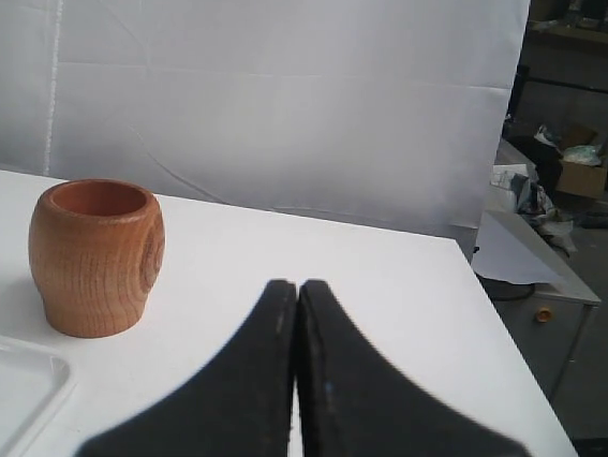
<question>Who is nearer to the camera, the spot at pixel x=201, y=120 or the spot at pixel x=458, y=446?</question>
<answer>The spot at pixel x=458, y=446.</answer>
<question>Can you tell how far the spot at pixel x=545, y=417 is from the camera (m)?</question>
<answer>About 0.448 m.</answer>
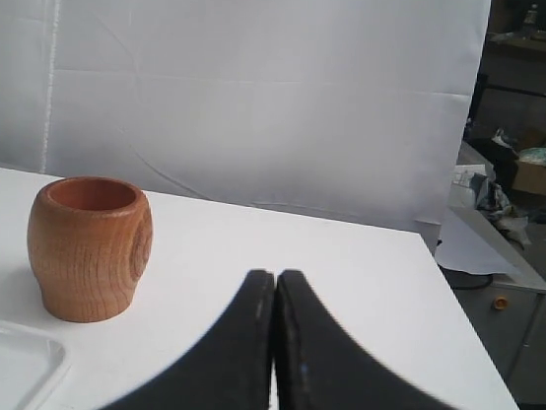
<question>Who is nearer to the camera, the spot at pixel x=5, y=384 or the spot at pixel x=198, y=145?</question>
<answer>The spot at pixel x=5, y=384.</answer>
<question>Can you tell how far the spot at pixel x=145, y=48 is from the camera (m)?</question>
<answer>About 0.747 m.</answer>
